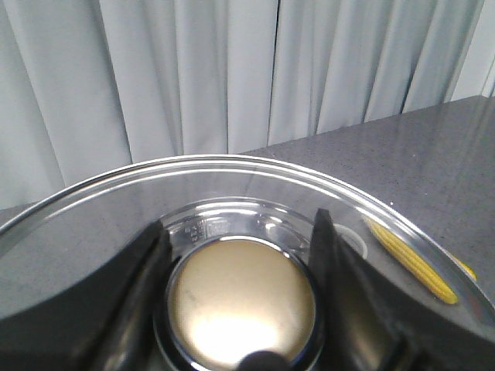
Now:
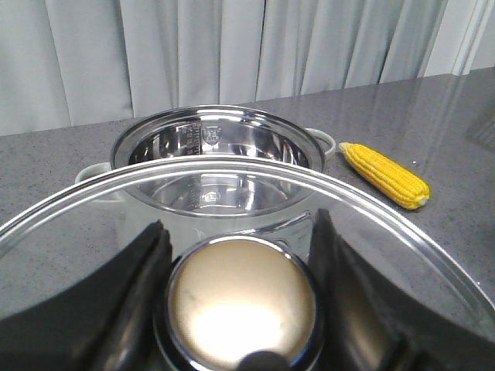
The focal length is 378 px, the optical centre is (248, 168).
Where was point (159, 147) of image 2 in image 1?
hidden
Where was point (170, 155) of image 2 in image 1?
hidden
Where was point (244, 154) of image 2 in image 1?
hidden
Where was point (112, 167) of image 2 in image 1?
hidden
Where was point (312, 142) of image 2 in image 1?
hidden
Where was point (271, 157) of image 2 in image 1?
hidden
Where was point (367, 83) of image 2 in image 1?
[390, 113]
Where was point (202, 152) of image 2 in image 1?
hidden
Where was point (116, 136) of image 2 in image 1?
hidden
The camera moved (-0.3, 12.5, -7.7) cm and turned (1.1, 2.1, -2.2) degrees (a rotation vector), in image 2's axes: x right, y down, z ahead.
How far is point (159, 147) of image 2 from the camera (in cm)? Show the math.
In image 1: hidden, so can't triangulate
Estimated depth ≈ 46.4 cm
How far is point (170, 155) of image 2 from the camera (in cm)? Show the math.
In image 1: hidden, so can't triangulate
Estimated depth ≈ 47.6 cm
